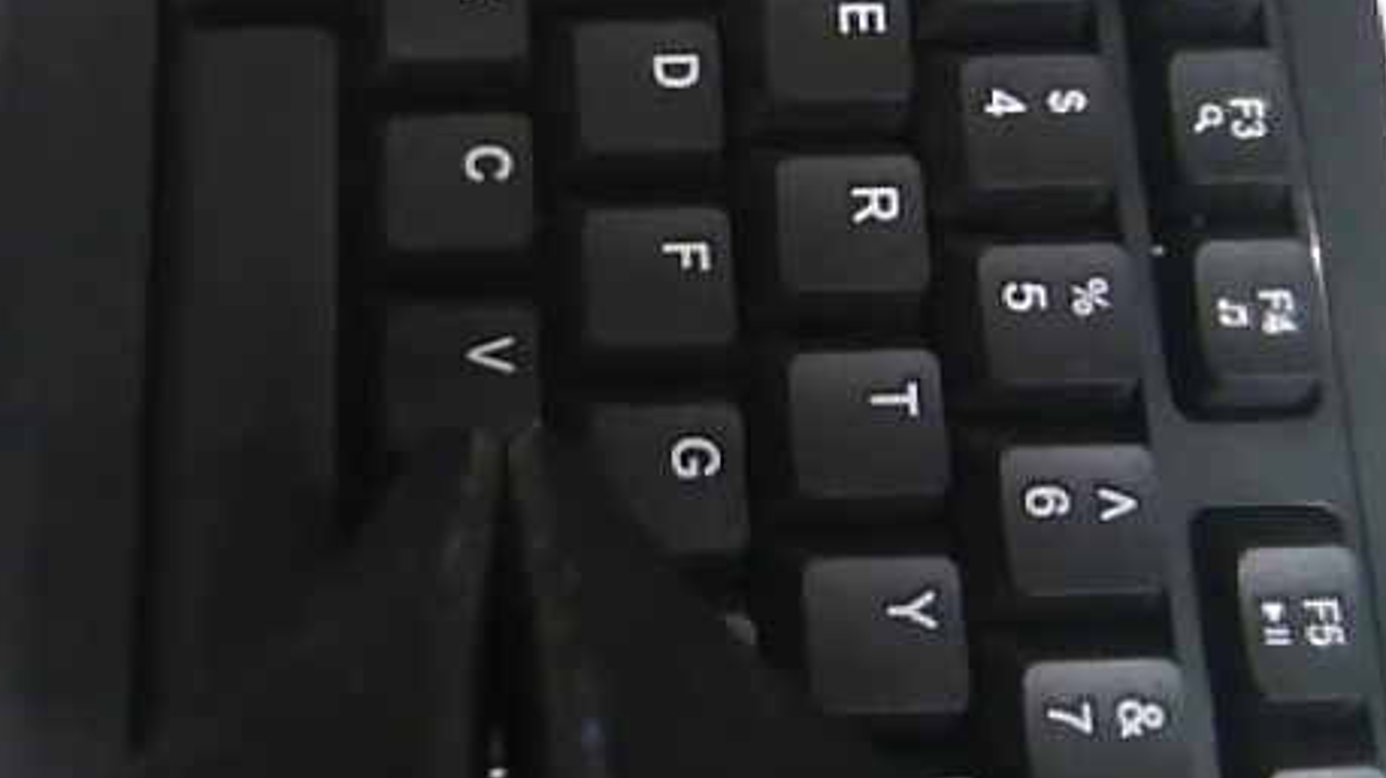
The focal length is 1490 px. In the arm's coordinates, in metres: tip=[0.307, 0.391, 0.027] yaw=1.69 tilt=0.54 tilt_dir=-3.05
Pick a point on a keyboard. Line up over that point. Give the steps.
Keyboard: at (742, 7)
Where the gripper would land: (492, 600)
Error right in the picture ≈ 0.024 m
Error up in the picture ≈ 0.058 m
Picture right, in the arm's axes = (cos(yaw), sin(yaw)) = (cos(1.69), sin(1.69)) = (-0.119, 0.993)
Picture up, in the arm's axes = (-sin(yaw), cos(yaw)) = (-0.993, -0.119)
Move = error right × picture right + error up × picture up = 0.024 × (-0.119, 0.993) + 0.058 × (-0.993, -0.119) = (-0.060, 0.017) m
Goal = tip + move = (0.307, 0.391) + (-0.060, 0.017) = (0.247, 0.408) m
Length of the move = √((-0.060)² + 0.017²) = 0.062 m
Lined up before the move (within 0.02 m)? 0.062 ≥ 0.02, so no
